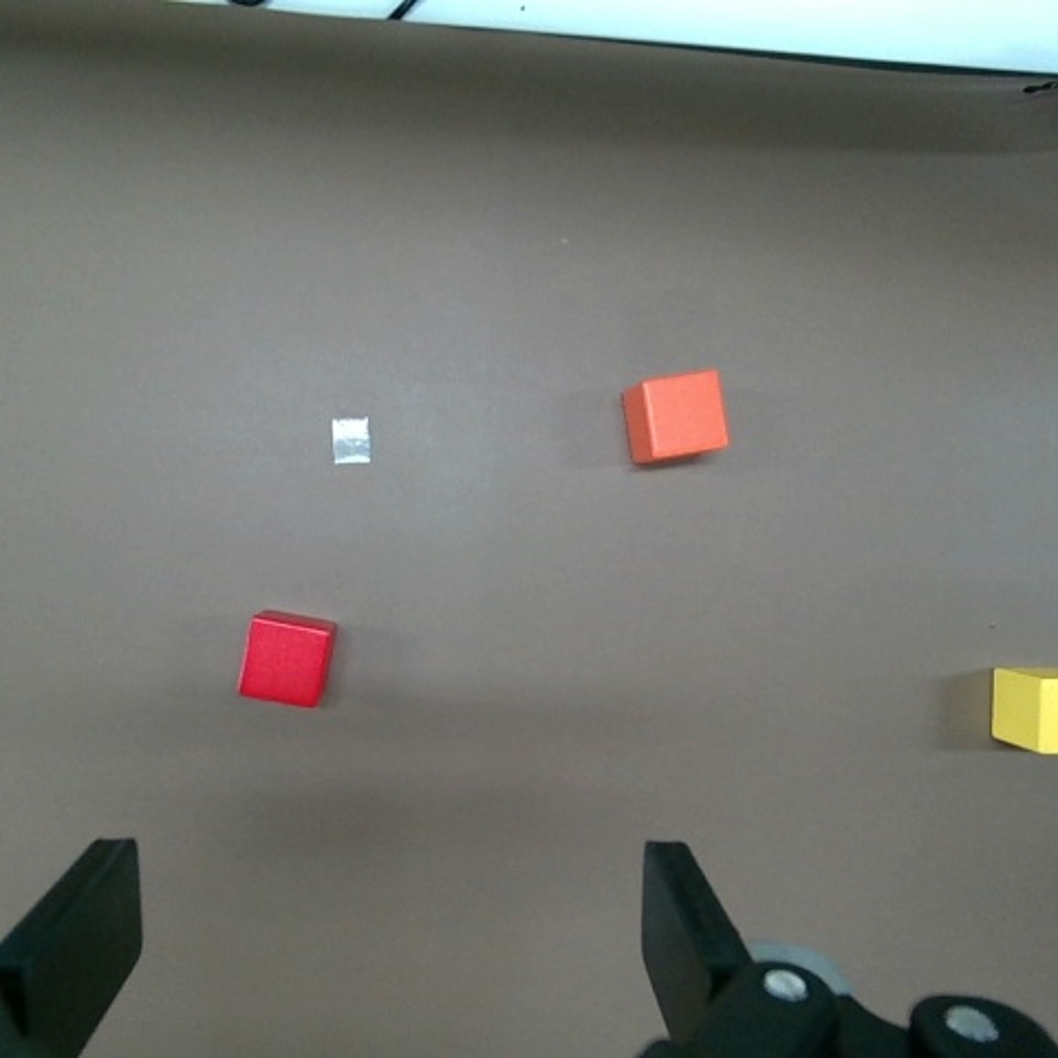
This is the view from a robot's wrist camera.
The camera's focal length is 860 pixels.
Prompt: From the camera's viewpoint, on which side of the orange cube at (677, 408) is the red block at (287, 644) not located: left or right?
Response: right

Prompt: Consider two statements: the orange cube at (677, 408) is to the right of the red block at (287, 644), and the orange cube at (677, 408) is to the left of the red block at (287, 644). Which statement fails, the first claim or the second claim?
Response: the second claim

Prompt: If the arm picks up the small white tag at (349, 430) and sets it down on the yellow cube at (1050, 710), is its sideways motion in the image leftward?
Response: no

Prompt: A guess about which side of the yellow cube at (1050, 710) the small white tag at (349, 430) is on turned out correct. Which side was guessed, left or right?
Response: left

